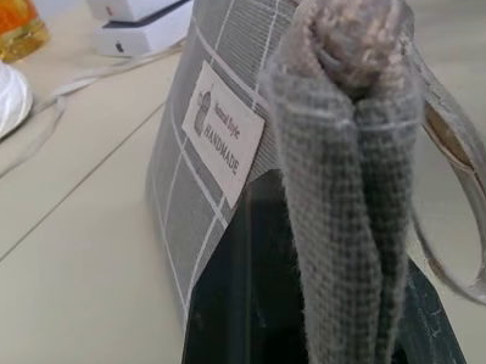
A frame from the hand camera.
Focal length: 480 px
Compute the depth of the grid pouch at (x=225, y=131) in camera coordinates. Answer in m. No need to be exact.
around 0.14 m
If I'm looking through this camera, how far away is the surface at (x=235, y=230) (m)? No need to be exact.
around 0.07 m
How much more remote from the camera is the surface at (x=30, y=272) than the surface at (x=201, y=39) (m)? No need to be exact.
around 0.07 m
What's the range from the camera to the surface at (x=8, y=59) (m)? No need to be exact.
around 0.54 m
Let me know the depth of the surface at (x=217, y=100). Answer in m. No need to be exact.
around 0.14 m
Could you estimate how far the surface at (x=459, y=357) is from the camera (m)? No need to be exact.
around 0.06 m
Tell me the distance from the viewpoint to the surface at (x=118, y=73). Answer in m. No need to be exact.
around 0.42 m
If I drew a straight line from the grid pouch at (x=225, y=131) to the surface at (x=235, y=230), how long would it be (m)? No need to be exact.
around 0.07 m
